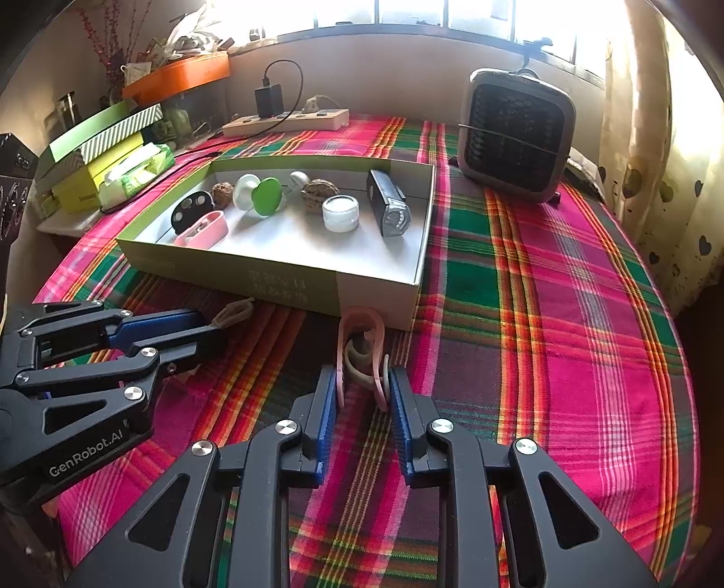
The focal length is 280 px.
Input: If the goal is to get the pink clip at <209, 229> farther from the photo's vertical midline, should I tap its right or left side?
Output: Right.
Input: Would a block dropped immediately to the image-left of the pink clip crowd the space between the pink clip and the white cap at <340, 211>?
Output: No.
